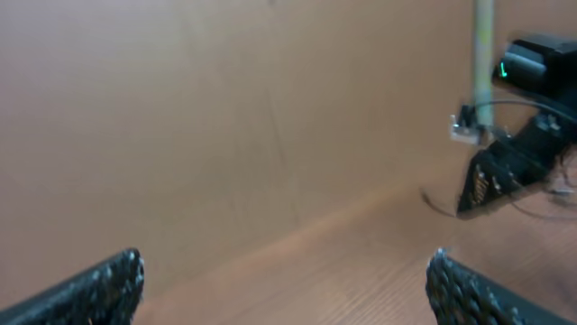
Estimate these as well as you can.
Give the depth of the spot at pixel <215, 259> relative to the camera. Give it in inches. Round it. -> 26 inches
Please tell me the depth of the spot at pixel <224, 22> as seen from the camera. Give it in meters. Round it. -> 0.58 meters
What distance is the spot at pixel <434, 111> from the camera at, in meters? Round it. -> 0.88 meters
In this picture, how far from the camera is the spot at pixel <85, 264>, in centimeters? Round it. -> 55 centimeters
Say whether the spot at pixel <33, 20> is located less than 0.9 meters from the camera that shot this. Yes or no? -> yes
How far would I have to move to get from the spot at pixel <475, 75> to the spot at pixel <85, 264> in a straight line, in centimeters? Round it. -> 115 centimeters
